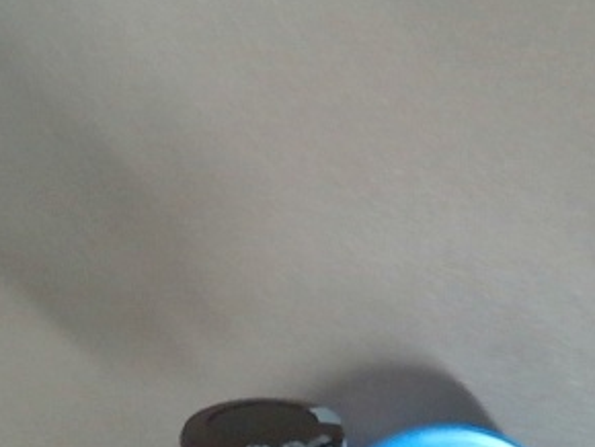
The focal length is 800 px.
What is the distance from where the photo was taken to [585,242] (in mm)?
243

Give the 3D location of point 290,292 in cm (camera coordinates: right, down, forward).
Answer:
(-0.2, 2.1, 23.9)

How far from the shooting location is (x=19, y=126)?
0.744 ft

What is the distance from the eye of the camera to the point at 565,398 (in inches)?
9.85

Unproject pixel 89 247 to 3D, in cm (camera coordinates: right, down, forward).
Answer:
(-6.1, 0.7, 23.3)

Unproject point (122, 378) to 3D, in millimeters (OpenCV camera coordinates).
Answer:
(-53, 47, 239)

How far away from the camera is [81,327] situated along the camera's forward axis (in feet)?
0.774

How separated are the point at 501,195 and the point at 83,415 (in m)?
0.143

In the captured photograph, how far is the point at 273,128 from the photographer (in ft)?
0.761

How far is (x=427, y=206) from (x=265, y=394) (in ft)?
0.249

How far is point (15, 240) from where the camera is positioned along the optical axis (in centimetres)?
23.1

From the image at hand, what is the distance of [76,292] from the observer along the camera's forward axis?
0.234m

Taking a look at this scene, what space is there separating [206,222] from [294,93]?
1.79 inches

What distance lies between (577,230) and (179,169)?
0.122m

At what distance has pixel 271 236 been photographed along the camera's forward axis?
0.236 meters

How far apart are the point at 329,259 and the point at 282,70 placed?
0.186 feet

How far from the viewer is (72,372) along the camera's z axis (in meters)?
0.238

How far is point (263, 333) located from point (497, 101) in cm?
9.8
